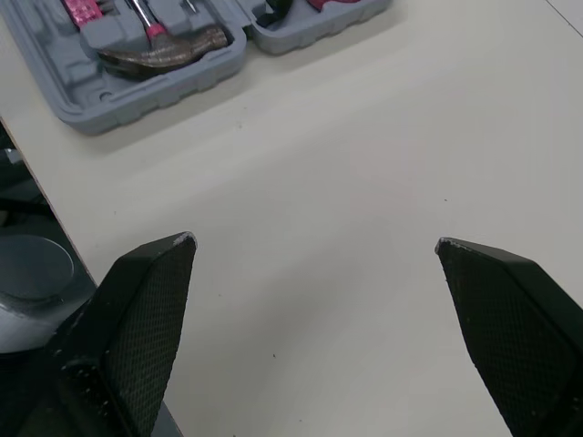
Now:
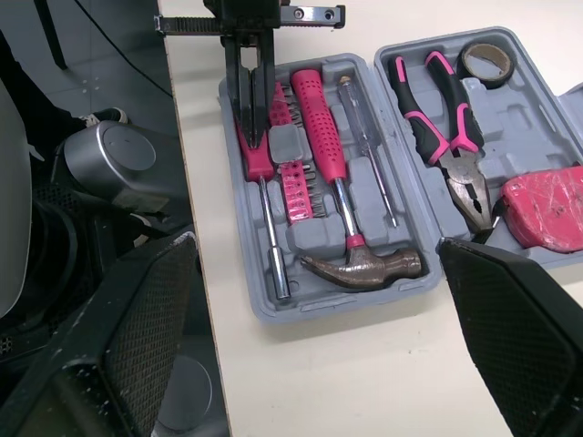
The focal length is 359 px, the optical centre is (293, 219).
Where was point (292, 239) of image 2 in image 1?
[85, 42]
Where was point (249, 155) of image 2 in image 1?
out of view
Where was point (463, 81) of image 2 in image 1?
out of view
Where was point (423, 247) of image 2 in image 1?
[223, 18]
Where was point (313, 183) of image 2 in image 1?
out of view
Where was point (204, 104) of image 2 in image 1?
out of view
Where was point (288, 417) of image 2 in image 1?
[132, 215]
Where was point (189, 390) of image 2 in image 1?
[42, 262]
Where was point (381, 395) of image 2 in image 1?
[221, 169]
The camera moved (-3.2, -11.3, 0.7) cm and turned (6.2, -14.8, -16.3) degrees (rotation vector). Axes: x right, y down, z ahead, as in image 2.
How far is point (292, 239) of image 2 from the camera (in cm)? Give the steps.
In image 1: (85, 42)
Lens distortion: small
Without the rotation = (85, 42) rotated by (-6.2, 14.8, 16.3) degrees = (244, 69)
Shift in y = 69 − 239 = -170 px
Pixels from centre = 69 − 219 = -150 px
Depth = (focal length × move down − pixels from centre × move ahead) ÷ shift = (359 × (-11.3) − (-150) × 0.7) ÷ (-170) = (-4056.7 − (-105)) ÷ (-170) = -3951.7 ÷ (-170) = 23.2 cm
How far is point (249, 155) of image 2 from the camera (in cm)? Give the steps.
In image 1: out of view, so can't triangulate
Estimated depth ≈ 24.9 cm
